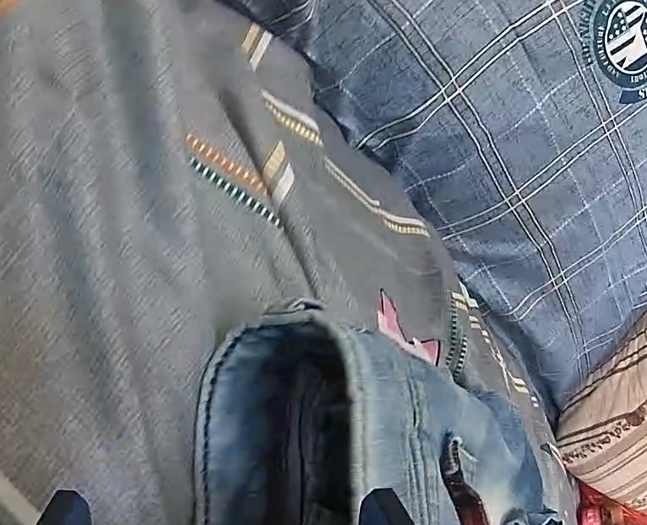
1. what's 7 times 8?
it's 56
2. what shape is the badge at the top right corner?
it's round.
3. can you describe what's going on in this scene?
a piece of denim clothing is lying on grey patterned fabric, with its opening facing the camera. plaid fabric with a badge on it sits next to it, and some striped fabric shows at the lower right. two dark gripper tips poke in at the bottom edge.
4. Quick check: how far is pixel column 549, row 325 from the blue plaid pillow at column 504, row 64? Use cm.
34.3
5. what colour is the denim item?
it's a faded blue.
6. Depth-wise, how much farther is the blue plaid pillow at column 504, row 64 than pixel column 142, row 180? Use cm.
29.7
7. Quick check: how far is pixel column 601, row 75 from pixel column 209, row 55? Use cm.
45.3
